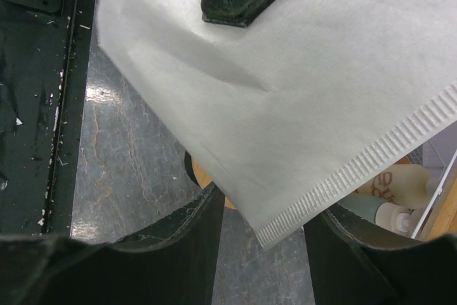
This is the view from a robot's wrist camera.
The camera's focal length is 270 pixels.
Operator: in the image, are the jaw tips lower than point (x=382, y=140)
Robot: Yes.
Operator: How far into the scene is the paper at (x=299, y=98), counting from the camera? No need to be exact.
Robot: Measured from the camera, the paper at (x=299, y=98) is 3 inches away.
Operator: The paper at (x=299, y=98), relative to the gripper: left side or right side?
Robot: Aligning the TCP with the paper at (x=299, y=98) requires a shift to the right.
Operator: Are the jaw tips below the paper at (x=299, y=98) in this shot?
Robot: Yes.
